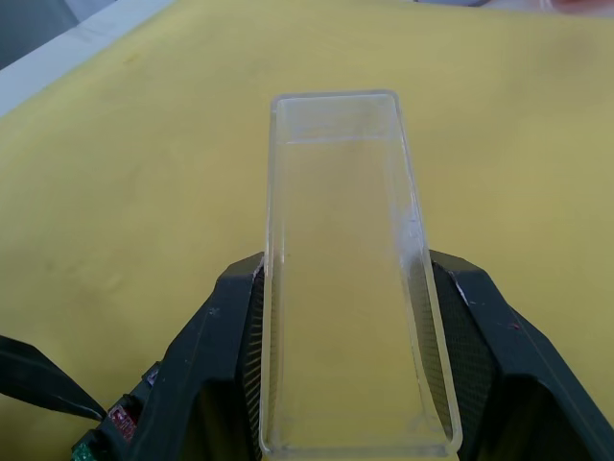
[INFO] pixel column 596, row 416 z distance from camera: 5.5 centimetres.
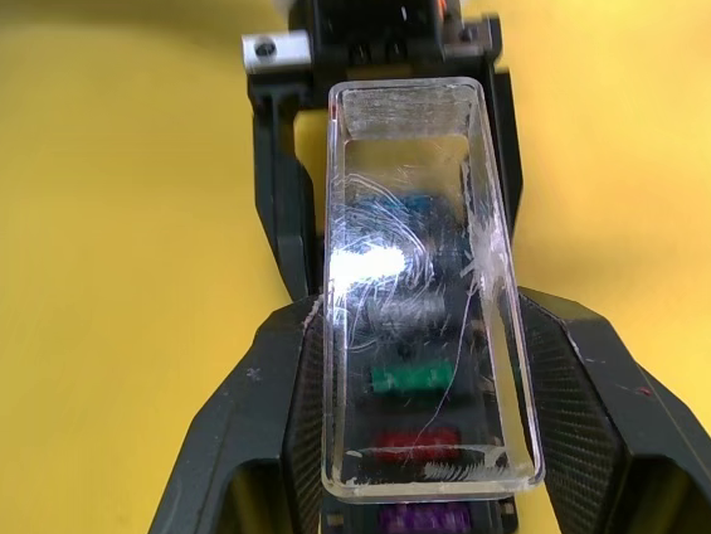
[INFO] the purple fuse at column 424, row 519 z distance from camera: 11.6 centimetres.
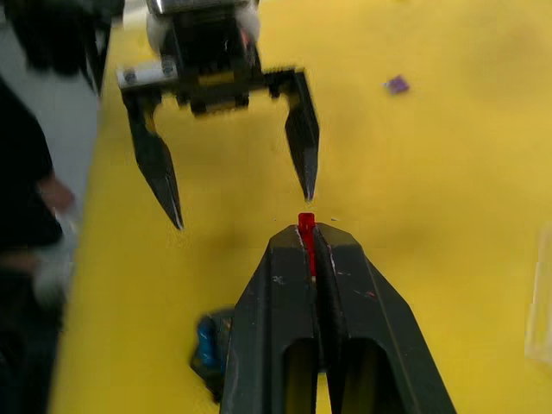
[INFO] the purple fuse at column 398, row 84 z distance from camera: 32.1 centimetres.
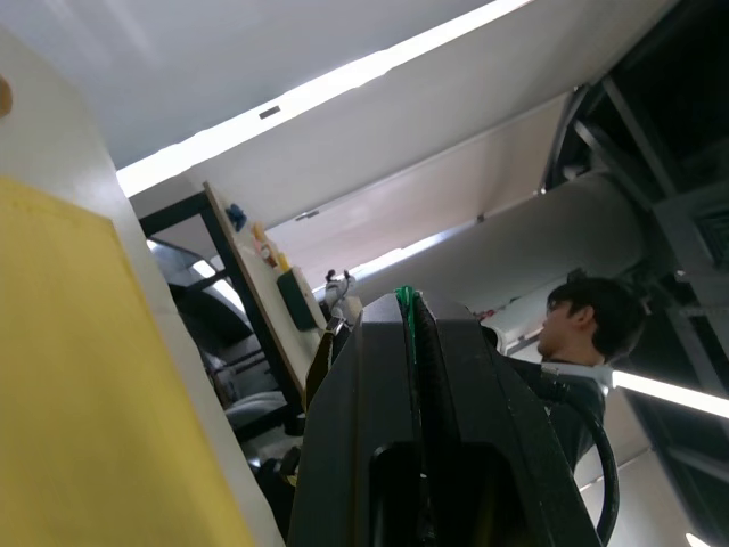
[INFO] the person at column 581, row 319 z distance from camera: 96.3 centimetres.
